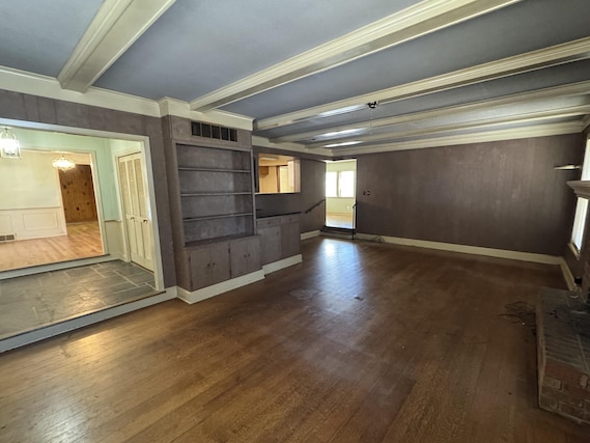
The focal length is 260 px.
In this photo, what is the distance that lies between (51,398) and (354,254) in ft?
16.5

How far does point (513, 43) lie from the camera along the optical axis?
1.98 metres

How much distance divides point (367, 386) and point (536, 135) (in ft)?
18.8

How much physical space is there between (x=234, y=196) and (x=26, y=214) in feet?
21.6

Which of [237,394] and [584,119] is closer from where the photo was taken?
[237,394]

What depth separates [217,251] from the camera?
3908 millimetres

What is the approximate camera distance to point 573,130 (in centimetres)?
439

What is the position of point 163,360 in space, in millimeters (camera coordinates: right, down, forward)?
(-1202, 1283, 2415)

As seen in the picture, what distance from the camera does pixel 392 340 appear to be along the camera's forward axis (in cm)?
257

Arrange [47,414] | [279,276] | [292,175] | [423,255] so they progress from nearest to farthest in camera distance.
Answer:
[47,414] → [279,276] → [423,255] → [292,175]

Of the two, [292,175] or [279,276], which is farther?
[292,175]

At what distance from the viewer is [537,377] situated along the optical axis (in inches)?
77.7

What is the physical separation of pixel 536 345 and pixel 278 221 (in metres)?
3.99

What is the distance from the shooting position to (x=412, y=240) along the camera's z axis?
258 inches

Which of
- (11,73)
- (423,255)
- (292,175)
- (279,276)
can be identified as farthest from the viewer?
(292,175)

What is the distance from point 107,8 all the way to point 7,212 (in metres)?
8.17

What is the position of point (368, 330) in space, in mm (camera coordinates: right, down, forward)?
(816, 1197, 2764)

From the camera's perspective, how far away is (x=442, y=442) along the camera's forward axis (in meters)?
1.50

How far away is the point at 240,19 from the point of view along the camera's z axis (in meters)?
1.79

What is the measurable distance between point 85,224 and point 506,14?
1237cm

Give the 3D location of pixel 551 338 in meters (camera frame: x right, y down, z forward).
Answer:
(2.05, 0.94, 1.94)

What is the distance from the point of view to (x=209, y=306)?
11.5 ft

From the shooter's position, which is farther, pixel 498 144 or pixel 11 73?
pixel 498 144
